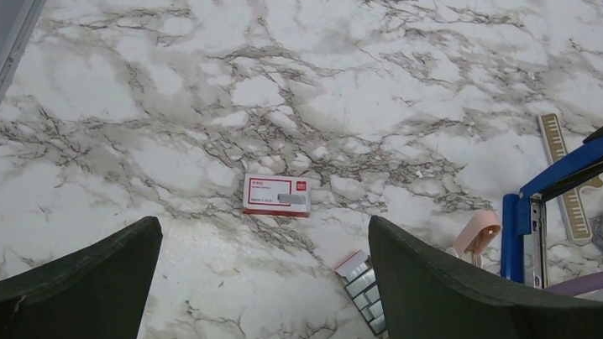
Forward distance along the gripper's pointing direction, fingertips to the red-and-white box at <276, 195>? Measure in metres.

0.142 m

